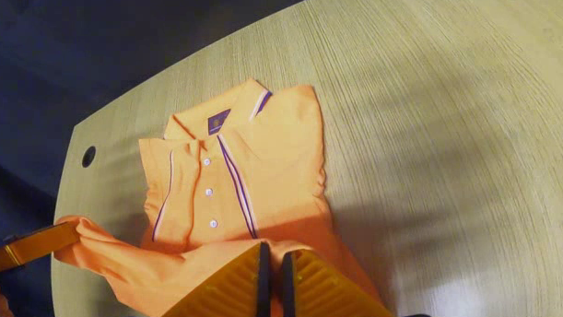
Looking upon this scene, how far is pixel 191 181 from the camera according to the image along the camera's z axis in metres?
0.323

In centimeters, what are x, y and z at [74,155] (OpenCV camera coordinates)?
(-45.5, 0.6, 54.2)

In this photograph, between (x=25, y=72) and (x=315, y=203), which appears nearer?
(x=315, y=203)

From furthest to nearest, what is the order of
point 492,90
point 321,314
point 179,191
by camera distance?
point 179,191
point 492,90
point 321,314

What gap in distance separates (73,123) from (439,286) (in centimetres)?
78.5

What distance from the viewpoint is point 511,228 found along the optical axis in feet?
0.567

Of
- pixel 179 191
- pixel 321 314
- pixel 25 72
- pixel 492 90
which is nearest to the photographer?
pixel 321 314

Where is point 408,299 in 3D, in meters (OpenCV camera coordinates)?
(0.097, 0.126, 0.190)

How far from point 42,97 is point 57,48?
18.4 cm

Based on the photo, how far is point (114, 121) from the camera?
1.666 feet

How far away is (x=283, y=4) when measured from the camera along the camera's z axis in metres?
0.396

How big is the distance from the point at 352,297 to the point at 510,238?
0.163 m

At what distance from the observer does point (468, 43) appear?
0.819ft

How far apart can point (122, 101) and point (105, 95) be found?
0.171 ft

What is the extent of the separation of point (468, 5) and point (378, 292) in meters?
0.363

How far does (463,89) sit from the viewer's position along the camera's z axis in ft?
0.777

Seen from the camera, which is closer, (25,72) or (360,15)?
(360,15)

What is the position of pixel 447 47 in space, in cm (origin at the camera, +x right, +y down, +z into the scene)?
(18.0, -12.8, 26.1)

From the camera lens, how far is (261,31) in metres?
0.414

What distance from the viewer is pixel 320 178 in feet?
0.853

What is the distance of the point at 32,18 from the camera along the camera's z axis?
0.298 m

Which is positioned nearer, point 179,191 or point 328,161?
point 328,161

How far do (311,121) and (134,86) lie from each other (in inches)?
16.44
